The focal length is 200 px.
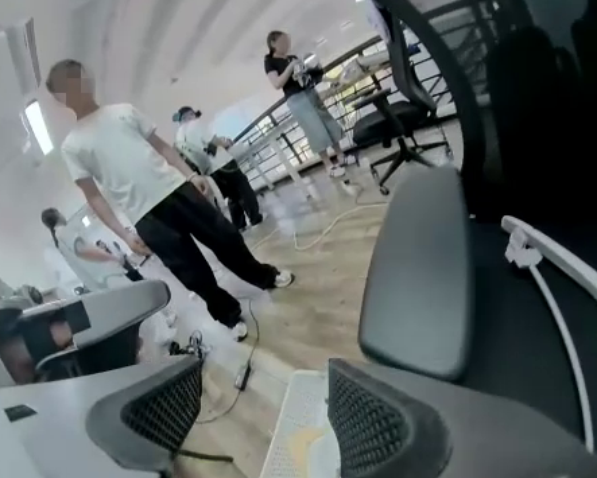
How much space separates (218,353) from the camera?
107.6 centimetres

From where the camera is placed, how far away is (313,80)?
67.54 inches

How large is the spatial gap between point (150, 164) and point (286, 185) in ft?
7.747

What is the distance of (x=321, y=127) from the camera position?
189.7cm

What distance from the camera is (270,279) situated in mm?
1259

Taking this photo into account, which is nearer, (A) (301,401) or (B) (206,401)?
(A) (301,401)

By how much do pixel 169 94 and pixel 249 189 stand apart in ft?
11.496

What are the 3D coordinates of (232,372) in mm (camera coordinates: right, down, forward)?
(-334, 711, 915)

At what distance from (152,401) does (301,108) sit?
7.244ft

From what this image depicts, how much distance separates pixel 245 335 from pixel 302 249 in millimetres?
705

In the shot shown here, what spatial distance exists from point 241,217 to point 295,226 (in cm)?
88.9

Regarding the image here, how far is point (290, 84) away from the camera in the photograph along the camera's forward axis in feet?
5.758

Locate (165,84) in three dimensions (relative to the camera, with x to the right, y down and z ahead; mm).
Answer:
(-2642, -3403, 3267)

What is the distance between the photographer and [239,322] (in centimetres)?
114.1

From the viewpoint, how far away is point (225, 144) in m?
2.063

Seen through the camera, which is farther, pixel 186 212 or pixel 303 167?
pixel 303 167

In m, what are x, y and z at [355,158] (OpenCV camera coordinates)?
(0.619, -0.870, 2.176)

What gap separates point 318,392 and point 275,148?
1957 millimetres

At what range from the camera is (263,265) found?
4.135ft

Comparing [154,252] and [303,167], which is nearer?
[154,252]

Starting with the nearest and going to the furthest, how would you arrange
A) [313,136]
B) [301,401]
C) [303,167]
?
[301,401]
[313,136]
[303,167]

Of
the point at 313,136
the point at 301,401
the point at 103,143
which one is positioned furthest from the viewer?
the point at 313,136

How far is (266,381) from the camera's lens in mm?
788
